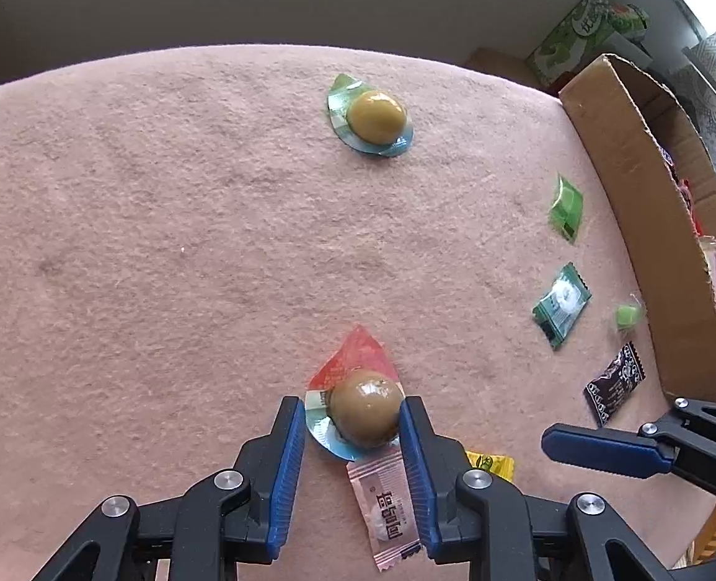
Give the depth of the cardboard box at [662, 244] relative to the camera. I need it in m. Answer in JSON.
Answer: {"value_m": 0.196}
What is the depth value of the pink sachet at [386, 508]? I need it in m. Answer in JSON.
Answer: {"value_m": 0.124}
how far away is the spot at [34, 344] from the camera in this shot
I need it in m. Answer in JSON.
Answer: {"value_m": 0.104}
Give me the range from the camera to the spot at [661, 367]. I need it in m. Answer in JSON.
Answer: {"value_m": 0.207}
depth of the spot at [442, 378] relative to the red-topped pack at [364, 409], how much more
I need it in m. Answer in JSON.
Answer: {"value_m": 0.034}
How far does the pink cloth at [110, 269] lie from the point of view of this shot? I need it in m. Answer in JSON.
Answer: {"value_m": 0.122}
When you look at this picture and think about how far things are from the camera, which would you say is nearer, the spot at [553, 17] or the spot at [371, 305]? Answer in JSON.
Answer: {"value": "spot at [371, 305]"}
